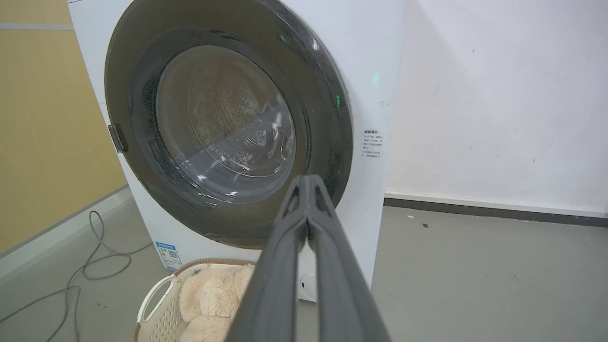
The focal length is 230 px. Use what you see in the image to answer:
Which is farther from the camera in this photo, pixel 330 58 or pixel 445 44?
pixel 445 44

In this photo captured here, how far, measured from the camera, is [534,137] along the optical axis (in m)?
0.728

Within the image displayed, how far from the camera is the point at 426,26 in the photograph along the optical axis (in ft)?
2.208

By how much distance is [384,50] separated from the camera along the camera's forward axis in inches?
12.31

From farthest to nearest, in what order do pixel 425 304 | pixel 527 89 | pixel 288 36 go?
pixel 527 89 > pixel 425 304 > pixel 288 36

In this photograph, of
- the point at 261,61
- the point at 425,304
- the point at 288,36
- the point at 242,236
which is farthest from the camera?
the point at 425,304

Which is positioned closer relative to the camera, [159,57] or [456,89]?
[159,57]

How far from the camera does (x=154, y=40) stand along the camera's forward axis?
14.45 inches

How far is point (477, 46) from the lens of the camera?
26.09 inches

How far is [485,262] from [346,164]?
0.695 metres

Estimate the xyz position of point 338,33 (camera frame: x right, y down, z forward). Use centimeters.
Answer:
(5.1, -19.2, 31.8)

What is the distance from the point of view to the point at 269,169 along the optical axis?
497 millimetres

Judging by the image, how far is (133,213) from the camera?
3.402 feet

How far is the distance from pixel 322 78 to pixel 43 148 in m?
1.078

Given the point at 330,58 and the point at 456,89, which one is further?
the point at 456,89

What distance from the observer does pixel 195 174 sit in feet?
1.733

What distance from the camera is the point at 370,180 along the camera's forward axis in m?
0.402

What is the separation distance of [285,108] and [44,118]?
0.966 meters

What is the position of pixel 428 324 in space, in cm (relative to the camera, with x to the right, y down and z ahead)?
(31.3, 38.3, 56.3)

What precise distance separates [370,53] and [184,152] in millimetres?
431

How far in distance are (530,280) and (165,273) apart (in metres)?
1.116

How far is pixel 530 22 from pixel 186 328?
3.870 feet

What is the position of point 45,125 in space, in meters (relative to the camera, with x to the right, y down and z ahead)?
(-0.929, -0.166, 0.789)
